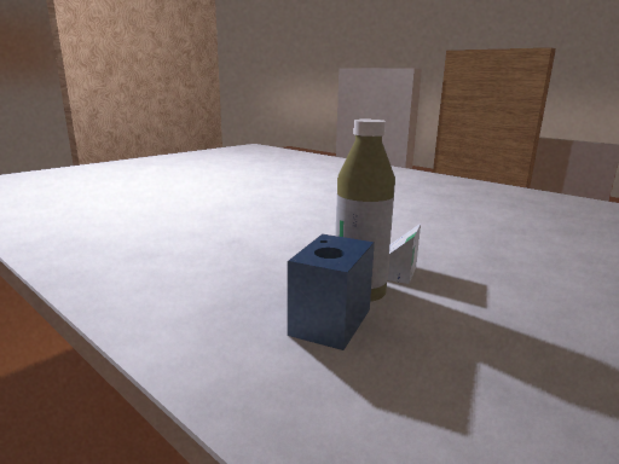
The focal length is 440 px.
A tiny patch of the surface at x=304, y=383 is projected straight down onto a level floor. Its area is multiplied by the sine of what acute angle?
around 90 deg
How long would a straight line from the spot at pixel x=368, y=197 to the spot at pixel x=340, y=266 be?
around 9 centimetres
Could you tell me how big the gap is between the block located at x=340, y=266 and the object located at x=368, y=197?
around 1 centimetre
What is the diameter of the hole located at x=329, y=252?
around 3 centimetres
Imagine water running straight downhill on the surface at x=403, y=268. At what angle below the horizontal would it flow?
around 89 deg
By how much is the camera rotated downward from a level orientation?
around 19 deg
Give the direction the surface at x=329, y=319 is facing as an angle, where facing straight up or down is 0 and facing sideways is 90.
around 90 deg
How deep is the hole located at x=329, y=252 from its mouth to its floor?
around 1 centimetre
